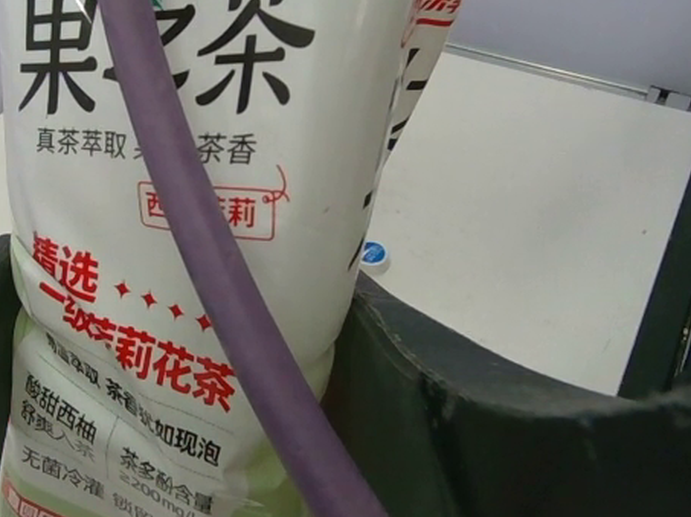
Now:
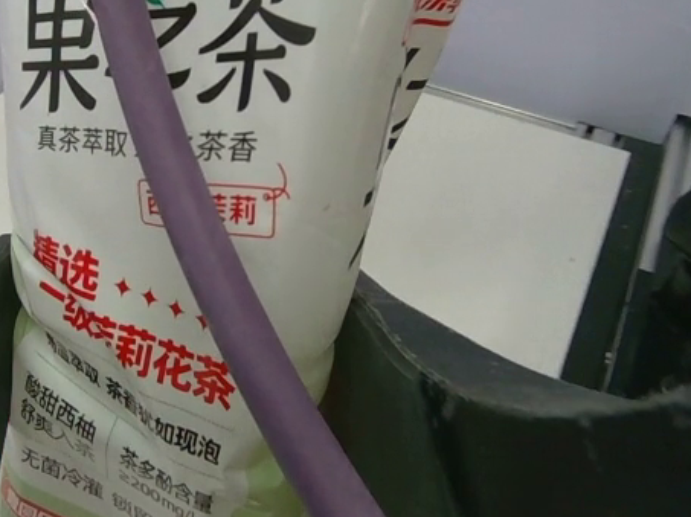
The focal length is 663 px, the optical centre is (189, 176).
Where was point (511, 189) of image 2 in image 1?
[577, 160]
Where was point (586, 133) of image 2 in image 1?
[659, 98]
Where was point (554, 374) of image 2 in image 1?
[626, 352]
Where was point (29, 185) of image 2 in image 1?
moved
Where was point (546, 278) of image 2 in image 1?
[616, 251]
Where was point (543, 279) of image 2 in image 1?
[613, 253]
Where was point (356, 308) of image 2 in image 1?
on the gripper
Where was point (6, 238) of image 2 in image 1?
on the gripper
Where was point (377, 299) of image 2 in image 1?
on the gripper
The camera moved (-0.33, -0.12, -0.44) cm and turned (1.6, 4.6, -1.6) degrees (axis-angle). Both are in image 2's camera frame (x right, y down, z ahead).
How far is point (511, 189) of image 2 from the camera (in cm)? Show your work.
Match in image 1: (577, 160)
Lens distortion: small
Without the rotation = (577, 160) rotated by (-1.6, -4.6, 1.6) degrees = (509, 188)
Disparity in x = 509 − 511 = -2 px, too small to triangulate
Estimated depth ≈ 68.2 cm
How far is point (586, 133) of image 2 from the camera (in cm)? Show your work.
Match in image 1: (659, 98)
Lens distortion: small
Without the rotation = (659, 98) rotated by (-1.6, -4.6, 1.6) degrees = (584, 132)
Disparity in x = 584 − 586 = -2 px, too small to triangulate
Estimated depth ≈ 77.4 cm
